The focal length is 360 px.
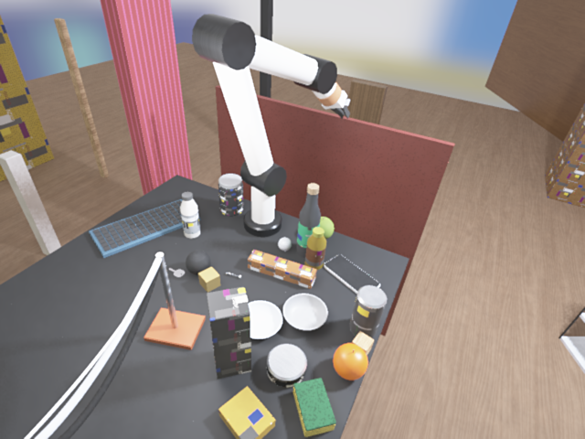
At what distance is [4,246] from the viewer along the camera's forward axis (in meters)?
2.08

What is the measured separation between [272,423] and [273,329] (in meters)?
0.22

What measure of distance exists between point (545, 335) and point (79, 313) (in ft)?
6.71

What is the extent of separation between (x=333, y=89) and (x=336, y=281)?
577 mm

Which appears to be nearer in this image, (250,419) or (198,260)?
(250,419)

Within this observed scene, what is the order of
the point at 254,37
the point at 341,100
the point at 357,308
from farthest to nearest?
the point at 341,100
the point at 357,308
the point at 254,37

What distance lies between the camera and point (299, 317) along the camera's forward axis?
35.40 inches

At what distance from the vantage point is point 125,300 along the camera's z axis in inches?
35.96

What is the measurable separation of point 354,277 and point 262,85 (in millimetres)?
1906

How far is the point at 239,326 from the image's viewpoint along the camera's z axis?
677mm

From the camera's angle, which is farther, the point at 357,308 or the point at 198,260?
the point at 198,260

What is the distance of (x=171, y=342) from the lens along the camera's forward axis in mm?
812

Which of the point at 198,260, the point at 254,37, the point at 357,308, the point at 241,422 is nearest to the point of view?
the point at 241,422

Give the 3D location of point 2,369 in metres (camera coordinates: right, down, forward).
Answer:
(-0.602, 0.310, 0.755)

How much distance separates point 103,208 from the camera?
2.41 meters

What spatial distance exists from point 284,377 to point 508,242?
2194mm

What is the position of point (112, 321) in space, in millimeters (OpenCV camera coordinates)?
(-426, 242, 863)

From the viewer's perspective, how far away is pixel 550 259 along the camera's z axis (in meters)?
2.29

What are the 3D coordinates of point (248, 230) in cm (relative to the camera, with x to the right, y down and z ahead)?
(-13.9, 3.6, 114.1)

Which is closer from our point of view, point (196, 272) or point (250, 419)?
point (250, 419)

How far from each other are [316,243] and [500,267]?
171.5cm

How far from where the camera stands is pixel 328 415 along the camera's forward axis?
27.22 inches

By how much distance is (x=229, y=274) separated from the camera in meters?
1.00
